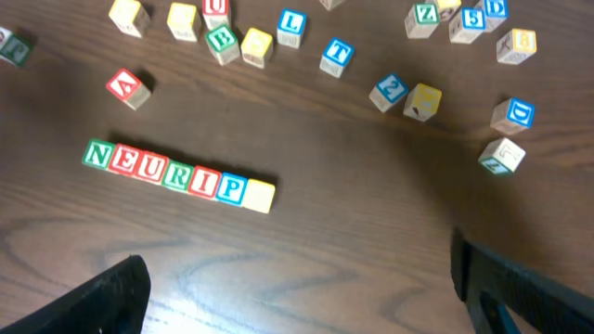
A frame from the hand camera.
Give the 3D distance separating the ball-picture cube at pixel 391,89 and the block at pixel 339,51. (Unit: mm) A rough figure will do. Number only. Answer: 77
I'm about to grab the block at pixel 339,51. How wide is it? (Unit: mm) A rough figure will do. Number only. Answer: 30
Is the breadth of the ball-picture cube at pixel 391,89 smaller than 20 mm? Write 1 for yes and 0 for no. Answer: 0
